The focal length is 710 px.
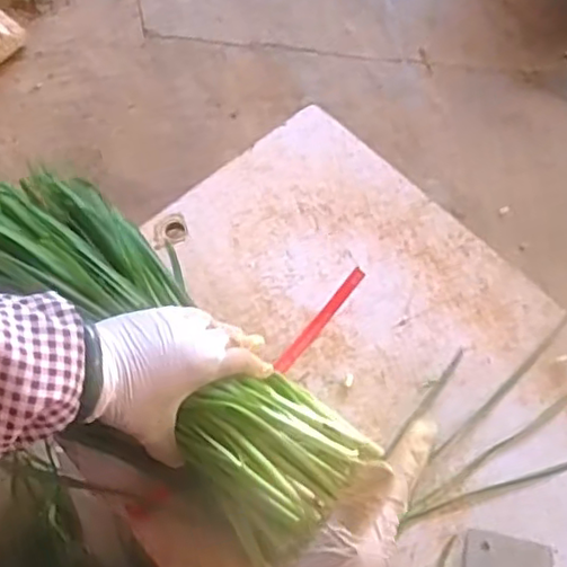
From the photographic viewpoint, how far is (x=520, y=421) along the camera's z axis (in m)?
0.594

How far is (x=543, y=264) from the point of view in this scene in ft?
3.480

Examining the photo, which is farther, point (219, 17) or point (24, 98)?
point (219, 17)

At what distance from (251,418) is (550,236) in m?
0.744

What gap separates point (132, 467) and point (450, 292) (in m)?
0.319

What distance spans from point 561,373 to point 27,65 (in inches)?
38.73

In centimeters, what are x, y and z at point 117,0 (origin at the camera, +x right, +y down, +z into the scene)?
(-29.9, -49.1, 129.5)

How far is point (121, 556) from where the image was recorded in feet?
2.315

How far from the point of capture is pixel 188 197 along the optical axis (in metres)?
0.683

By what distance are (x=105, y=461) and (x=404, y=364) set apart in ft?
0.867

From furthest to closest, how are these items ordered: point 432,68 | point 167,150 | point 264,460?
point 432,68 → point 167,150 → point 264,460

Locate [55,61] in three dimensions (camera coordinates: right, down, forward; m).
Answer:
(-0.390, -0.369, 1.217)

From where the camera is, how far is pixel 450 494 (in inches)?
22.05

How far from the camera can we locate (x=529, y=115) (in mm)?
1221

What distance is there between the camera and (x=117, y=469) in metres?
0.541

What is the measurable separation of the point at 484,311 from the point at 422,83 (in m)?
0.698

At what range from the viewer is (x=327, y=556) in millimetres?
404

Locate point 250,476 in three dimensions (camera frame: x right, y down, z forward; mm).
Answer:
(-23, 132, 466)

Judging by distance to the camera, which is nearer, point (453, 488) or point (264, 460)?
point (264, 460)

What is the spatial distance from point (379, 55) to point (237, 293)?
762mm

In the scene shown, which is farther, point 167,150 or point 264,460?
point 167,150

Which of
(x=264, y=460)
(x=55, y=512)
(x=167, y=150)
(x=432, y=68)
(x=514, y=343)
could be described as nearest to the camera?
(x=264, y=460)

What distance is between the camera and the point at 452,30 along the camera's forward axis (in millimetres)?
1310
